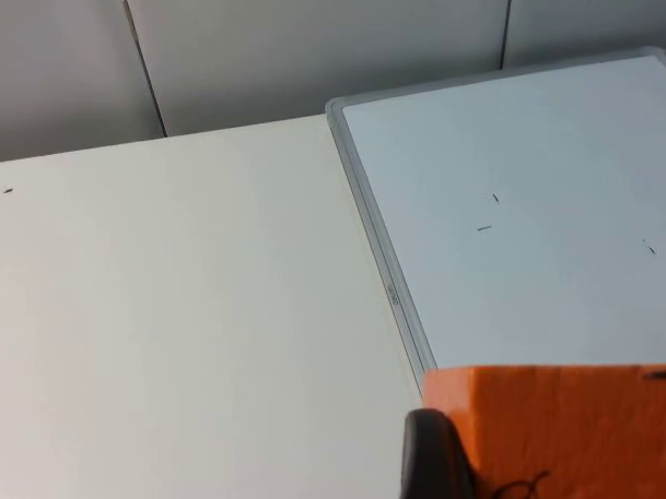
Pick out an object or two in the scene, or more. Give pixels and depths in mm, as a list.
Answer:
- orange cube [567,440]: 103 mm

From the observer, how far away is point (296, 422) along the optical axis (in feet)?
1.538

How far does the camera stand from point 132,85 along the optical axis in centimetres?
73.7

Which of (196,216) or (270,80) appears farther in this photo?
(270,80)

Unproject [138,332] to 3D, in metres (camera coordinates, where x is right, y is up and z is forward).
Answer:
(-0.155, -0.066, 0.536)

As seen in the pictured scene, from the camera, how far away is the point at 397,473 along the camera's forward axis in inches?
17.21

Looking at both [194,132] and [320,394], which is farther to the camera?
[194,132]

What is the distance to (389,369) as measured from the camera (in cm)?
49.4

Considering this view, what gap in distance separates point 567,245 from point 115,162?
45.0 centimetres

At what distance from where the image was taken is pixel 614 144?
25.82 inches

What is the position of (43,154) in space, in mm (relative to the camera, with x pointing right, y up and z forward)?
(-329, 108, 777)

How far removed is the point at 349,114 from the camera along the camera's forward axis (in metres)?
0.723

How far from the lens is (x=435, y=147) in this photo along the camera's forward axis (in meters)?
0.671

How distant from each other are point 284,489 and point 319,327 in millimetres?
134

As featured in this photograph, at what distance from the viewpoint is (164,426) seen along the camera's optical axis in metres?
0.474

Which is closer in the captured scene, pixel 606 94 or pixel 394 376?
pixel 394 376

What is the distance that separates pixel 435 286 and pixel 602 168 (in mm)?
218

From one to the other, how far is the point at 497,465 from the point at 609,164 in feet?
1.942
